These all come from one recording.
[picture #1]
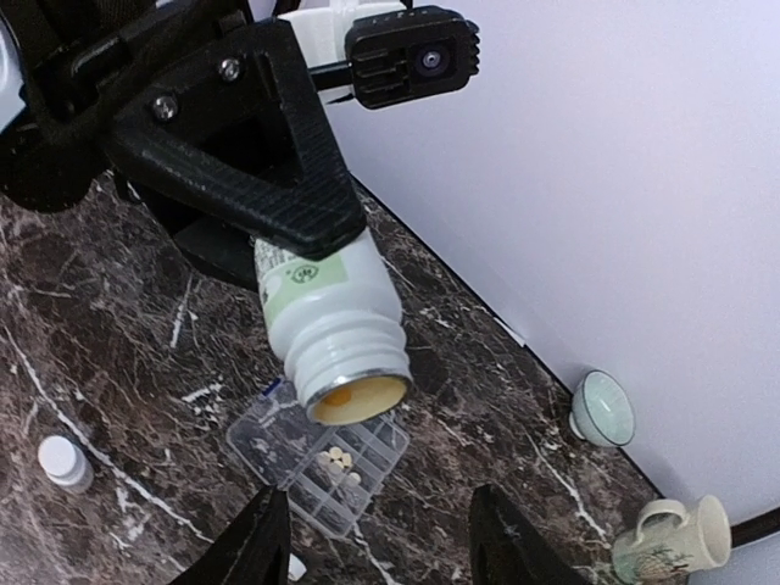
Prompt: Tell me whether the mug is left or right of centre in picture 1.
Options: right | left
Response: right

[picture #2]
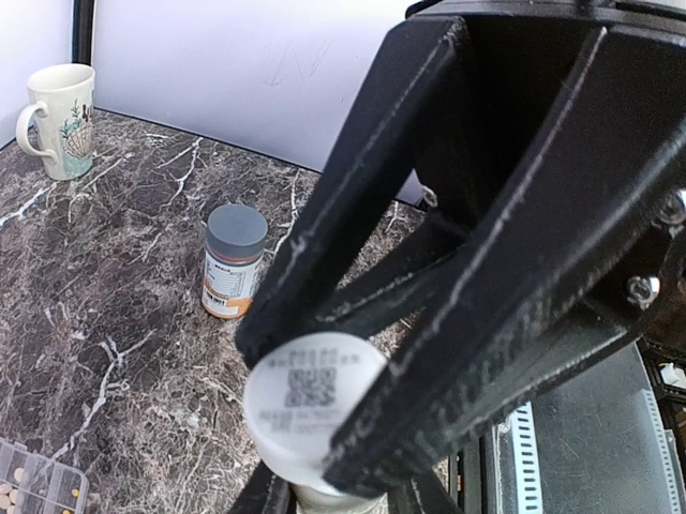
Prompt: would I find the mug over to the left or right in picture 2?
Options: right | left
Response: left

